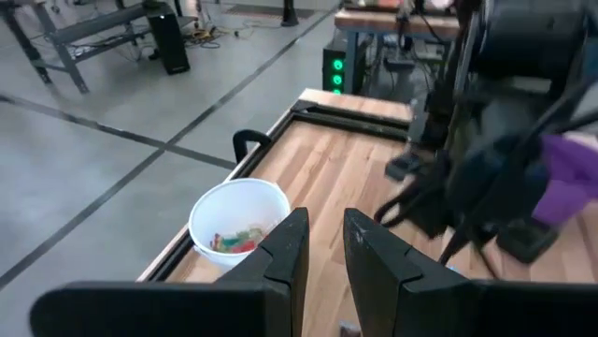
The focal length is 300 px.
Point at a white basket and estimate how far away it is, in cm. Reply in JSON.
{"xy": [244, 204], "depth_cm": 50.9}
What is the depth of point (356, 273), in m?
0.087
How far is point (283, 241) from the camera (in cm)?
7.7
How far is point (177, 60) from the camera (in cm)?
323.9
